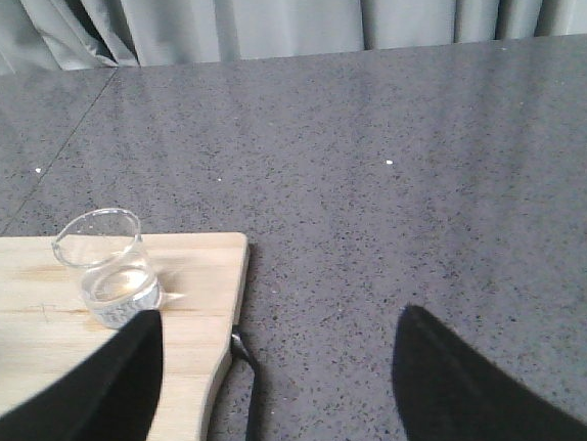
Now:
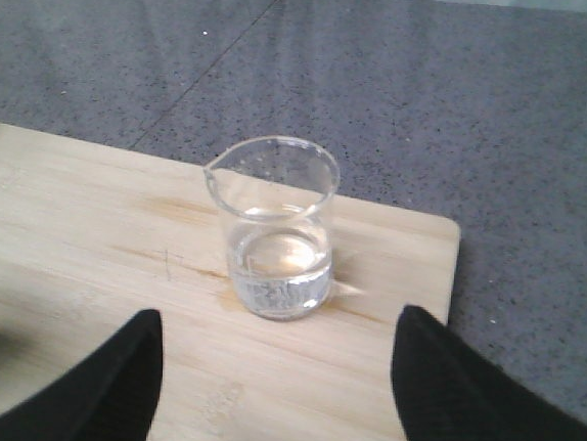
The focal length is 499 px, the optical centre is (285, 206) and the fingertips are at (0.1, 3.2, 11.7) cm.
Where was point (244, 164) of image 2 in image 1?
[80, 232]
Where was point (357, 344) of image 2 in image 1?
[180, 328]
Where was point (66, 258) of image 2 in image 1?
out of view
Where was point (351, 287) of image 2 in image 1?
[176, 294]
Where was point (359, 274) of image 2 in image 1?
[181, 284]
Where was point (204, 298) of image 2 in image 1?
[75, 328]
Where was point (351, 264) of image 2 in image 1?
[176, 279]
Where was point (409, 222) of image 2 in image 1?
[212, 241]
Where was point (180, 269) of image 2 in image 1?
[54, 314]
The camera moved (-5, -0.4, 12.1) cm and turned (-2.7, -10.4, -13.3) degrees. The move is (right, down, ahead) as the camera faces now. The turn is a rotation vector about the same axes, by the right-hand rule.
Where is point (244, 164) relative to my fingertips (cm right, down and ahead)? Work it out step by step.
Same point in image 1: (80, 232)
Lens distortion: small
Corrected for the turn = (80, 232) rotated by (2.7, 10.4, 13.3) degrees = (181, 173)
Disparity in x = 181 - 244 = -63 px
Pixels from centre = 181 - 285 = -104 px
Depth = (focal length × move right - pixels from centre × move ahead) / disparity = (499 × (-5) - (-104) × 12.1) / (-63) = (-2495 - (-1258.4)) / (-63) = -1236.6 / (-63) = 19.6 cm
Right of the camera = (x - centre x) × depth / focal length = (244 - 285) × 19.6 / 499 = -1.6 cm
Down from the camera = (y - centre y) × depth / focal length = (164 - 206) × 19.6 / 499 = -1.6 cm
From the fingertips = (right, down, depth) - fingertips = (-1.6, -1.6, 19.6) - (0.1, 3.2, 11.7) = (-1.7, -4.8, 7.9) cm
Is that point where the fingertips would close? no
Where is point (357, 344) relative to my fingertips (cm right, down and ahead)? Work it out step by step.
Same point in image 1: (180, 328)
Lens distortion: small
Corrected for the turn = (180, 328) rotated by (2.7, 10.4, 13.3) degrees = (250, 285)
Disparity in x = 250 - 357 = -107 px
Pixels from centre = 250 - 285 = -35 px
Depth = (focal length × move right - pixels from centre × move ahead) / disparity = (499 × (-5) - (-35) × 12.1) / (-107) = (-2495 - (-423.5)) / (-107) = -2071.5 / (-107) = 19.4 cm
Right of the camera = (x - centre x) × depth / focal length = (357 - 285) × 19.4 / 499 = 2.8 cm
Down from the camera = (y - centre y) × depth / focal length = (344 - 206) × 19.4 / 499 = 5.4 cm
From the fingertips = (right, down, depth) - fingertips = (2.8, 5.4, 19.4) - (0.1, 3.2, 11.7) = (2.7, 2.2, 7.7) cm
Is that point where the fingertips would close? no
